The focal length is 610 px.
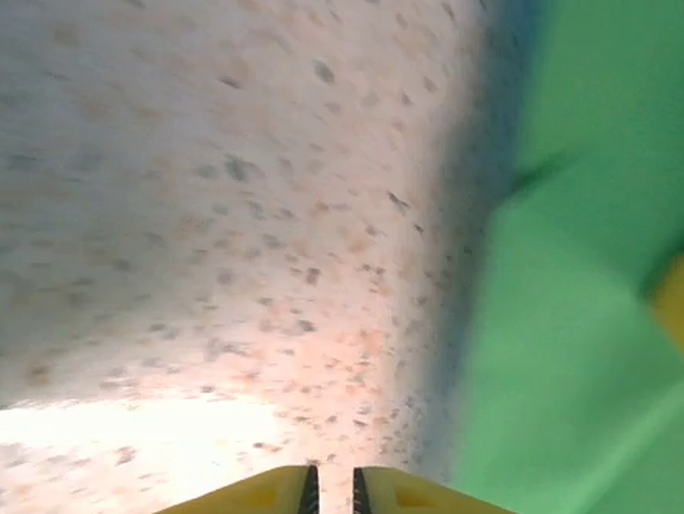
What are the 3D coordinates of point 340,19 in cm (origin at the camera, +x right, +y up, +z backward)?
(0.0, 4.7, -12.0)

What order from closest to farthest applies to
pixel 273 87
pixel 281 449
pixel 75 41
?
pixel 75 41
pixel 273 87
pixel 281 449

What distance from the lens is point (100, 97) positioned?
100 millimetres

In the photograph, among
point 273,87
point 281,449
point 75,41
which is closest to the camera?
point 75,41

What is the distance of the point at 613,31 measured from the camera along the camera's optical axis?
0.374 ft

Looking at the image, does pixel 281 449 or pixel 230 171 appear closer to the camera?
pixel 230 171

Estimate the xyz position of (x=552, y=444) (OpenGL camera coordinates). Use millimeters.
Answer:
(54, -48, -154)

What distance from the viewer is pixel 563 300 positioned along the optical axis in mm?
130

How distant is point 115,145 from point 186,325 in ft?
0.12

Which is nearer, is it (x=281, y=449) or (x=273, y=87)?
(x=273, y=87)

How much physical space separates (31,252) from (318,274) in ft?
0.19

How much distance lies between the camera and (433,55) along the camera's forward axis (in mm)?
134

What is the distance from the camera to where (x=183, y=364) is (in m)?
0.12

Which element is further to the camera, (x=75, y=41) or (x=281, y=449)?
(x=281, y=449)

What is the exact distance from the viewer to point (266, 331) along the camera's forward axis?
12.9cm

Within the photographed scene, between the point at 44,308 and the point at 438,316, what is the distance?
9.3 centimetres

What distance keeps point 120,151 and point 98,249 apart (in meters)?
0.02

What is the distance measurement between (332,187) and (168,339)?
46mm

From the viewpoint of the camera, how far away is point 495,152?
0.15 m

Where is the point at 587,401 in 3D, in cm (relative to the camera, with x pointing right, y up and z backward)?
(6.1, -3.6, -15.0)

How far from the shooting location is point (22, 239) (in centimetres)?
9.9

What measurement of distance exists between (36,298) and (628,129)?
114 mm

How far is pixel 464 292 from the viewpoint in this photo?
158 mm
